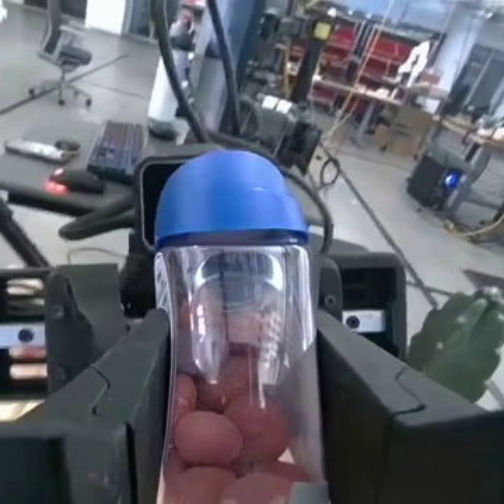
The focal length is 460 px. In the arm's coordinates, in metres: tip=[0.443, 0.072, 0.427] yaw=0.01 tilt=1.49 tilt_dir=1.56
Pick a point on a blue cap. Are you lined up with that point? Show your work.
Blue cap: at (227, 195)
Going straight down, the gripper lands at: (230, 331)
Offset right in the picture ≈ -0.011 m
Offset up in the picture ≈ 0.000 m
Picture right, in the arm's axes = (cos(yaw), sin(yaw)) = (cos(0.01), sin(0.01)) = (1.000, 0.010)
Picture up, in the arm's axes = (-sin(yaw), cos(yaw)) = (-0.010, 1.000)
Move = offset right · picture right + offset up · picture up = -0.011 · (1.000, 0.010) + 0.000 · (-0.010, 1.000) = (-0.011, 0.000) m
Goal = tip + move = (0.443, 0.072) + (-0.011, 0.000) = (0.432, 0.072) m
Distance to move = √((-0.011)² + 0.000²) = 0.011 m
Lined up (within 0.02 m)? 0.011 < 0.02, so yes
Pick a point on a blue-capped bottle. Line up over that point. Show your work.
Blue-capped bottle: at (242, 443)
Going straight down, the gripper lands at: (230, 331)
Offset right in the picture ≈ 0.002 m
Offset up in the picture ≈ -0.027 m
Picture right, in the arm's axes = (cos(yaw), sin(yaw)) = (cos(0.01), sin(0.01)) = (1.000, 0.010)
Picture up, in the arm's axes = (-sin(yaw), cos(yaw)) = (-0.010, 1.000)
Move = offset right · picture right + offset up · picture up = 0.002 · (1.000, 0.010) + (-0.027) · (-0.010, 1.000) = (0.002, -0.027) m
Goal = tip + move = (0.443, 0.072) + (0.002, -0.027) = (0.445, 0.045) m
Distance to move = √(0.002² + (-0.027)²) = 0.027 m
Lined up before moving (within 0.02 m)? 0.027 ≥ 0.02, so no
